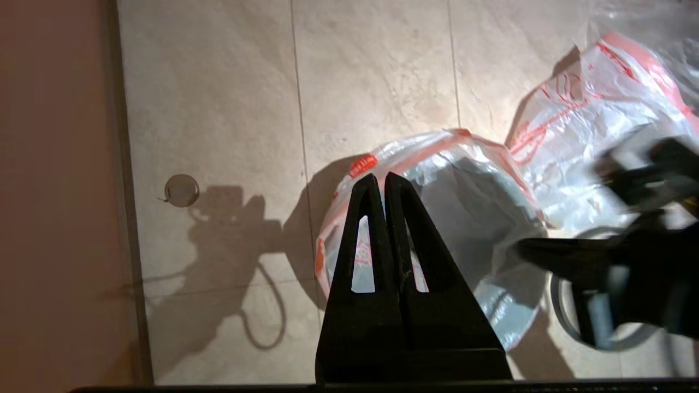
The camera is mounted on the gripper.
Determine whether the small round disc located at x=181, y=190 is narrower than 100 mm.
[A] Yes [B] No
[A]

